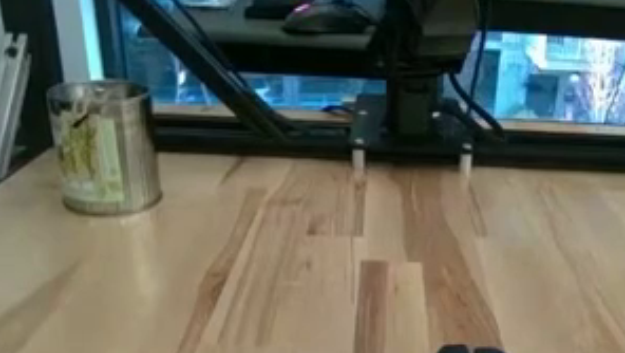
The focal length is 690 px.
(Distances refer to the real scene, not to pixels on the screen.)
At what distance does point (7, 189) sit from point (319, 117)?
323mm

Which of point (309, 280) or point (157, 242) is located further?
point (157, 242)

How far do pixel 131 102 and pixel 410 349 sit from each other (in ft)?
0.96

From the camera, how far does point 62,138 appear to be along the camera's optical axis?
549 mm

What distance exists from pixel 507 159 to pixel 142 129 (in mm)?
350

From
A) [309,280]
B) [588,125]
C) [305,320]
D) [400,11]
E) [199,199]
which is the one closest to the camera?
[305,320]

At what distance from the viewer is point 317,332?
0.40 meters

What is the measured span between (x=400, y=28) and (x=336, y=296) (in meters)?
0.32

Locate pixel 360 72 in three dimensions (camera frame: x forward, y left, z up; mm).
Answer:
(972, -70, 142)

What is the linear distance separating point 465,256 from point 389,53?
0.859 feet

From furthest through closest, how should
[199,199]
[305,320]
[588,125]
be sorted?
[588,125]
[199,199]
[305,320]

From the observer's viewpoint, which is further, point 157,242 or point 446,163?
point 446,163

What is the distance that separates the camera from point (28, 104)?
27.78 inches

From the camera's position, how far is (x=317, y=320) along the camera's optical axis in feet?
1.36

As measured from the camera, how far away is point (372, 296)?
1.446 ft

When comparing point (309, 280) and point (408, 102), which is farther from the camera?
point (408, 102)

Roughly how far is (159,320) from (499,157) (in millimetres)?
400

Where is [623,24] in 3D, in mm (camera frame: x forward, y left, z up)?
(971, -454, 224)

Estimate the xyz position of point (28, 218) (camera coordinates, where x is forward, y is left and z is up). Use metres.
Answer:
(0.561, 0.215, -0.035)

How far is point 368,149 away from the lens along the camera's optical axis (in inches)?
26.62

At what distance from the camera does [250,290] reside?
1.475ft

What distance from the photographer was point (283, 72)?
1003mm

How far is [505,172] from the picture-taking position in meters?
0.66
